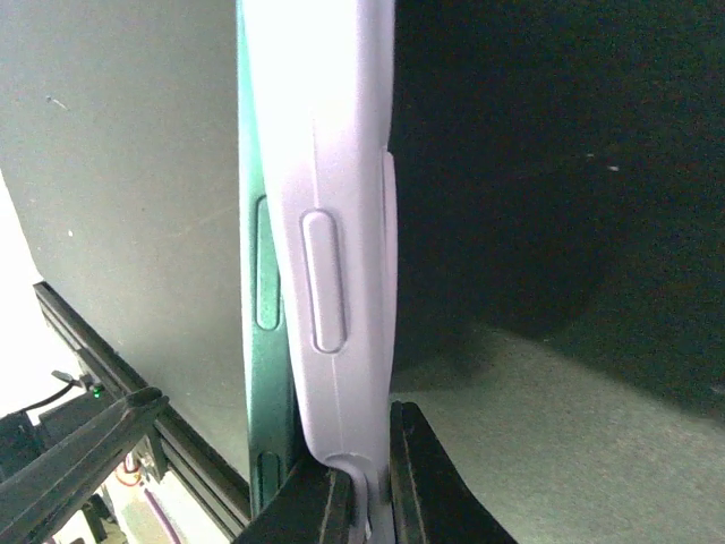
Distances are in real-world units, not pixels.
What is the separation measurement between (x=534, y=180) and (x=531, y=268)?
0.019m

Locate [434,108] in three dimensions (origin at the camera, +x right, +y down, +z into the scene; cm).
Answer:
(1.8, -3.8, 10.2)

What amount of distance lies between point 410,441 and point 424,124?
71 mm

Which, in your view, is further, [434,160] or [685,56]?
[434,160]

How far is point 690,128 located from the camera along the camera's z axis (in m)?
0.071

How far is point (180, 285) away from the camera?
9.65 inches

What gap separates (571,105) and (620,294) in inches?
1.48

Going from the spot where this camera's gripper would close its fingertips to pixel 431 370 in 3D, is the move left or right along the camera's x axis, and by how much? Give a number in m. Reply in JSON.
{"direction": "right", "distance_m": 0.019}

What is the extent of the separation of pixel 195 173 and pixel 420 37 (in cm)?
12.6

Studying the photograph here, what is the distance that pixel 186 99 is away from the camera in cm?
17.7

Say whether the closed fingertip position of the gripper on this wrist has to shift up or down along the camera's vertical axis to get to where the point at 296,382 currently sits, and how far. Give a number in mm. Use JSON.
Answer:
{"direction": "up", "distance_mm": 19}

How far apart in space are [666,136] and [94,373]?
523mm

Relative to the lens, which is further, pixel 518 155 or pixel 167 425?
pixel 167 425

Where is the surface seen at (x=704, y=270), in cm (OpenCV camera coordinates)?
(6.0, -0.1, 7.6)

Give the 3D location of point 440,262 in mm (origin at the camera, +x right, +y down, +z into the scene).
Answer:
(21, -3, 115)

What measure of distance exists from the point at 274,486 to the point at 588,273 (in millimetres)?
72

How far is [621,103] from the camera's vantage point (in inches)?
3.01

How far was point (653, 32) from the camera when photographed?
0.230ft

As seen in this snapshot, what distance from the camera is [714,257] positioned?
0.074m

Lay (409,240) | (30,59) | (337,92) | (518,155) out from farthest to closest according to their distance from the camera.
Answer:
(30,59) → (409,240) → (518,155) → (337,92)

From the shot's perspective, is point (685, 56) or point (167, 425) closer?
point (685, 56)

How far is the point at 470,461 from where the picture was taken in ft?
0.430

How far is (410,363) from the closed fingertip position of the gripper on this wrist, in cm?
4.3

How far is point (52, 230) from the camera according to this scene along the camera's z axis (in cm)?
43.6

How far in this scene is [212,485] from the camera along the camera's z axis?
32.4 cm

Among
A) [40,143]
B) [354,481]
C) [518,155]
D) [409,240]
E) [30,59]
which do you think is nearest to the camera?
[354,481]

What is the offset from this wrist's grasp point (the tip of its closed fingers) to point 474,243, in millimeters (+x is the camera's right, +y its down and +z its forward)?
(25, -41, 11)
